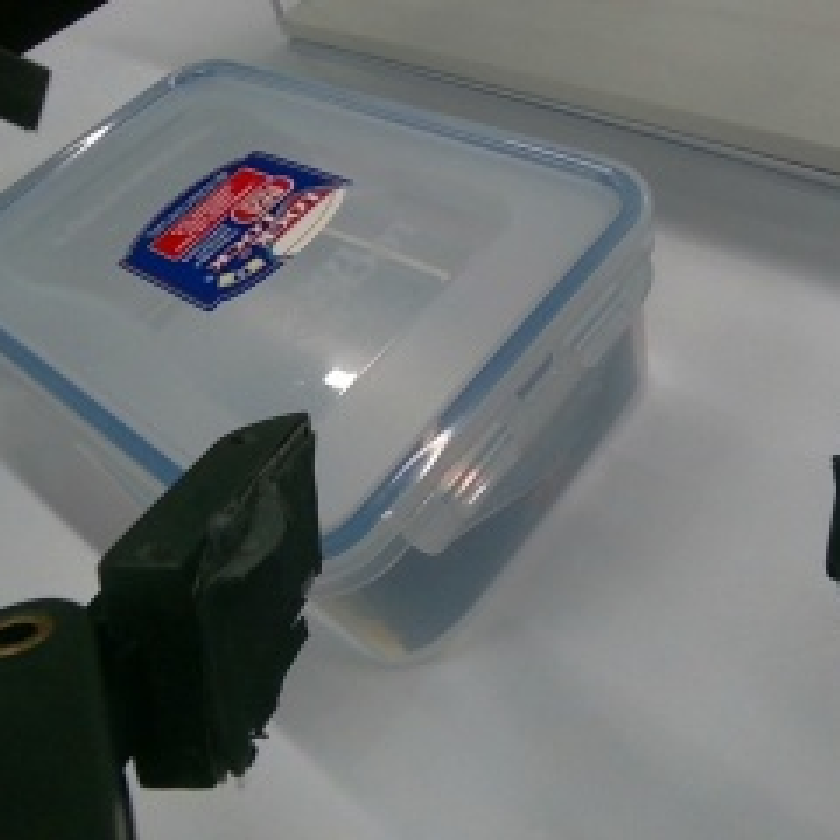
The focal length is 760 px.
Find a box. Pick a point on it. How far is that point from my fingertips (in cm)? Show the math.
Where the fingertips would meet: pixel (569, 463), depth ≈ 11.2 cm
Box: pixel (292, 246), depth ≈ 18.5 cm
Ahead = object depth − fingertip depth = 18.5 − 11.2 = 7.3 cm
Right of the fingertips ≈ -6.2 cm
Down from the fingertips ≈ -4.9 cm
Straight-line distance = √(ahead² + right² + down²) = √(7.3² + (-6.2)² + (-4.9)²) = 10.8 cm
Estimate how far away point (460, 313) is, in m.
0.16
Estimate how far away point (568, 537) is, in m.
0.20
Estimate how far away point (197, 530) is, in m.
0.07
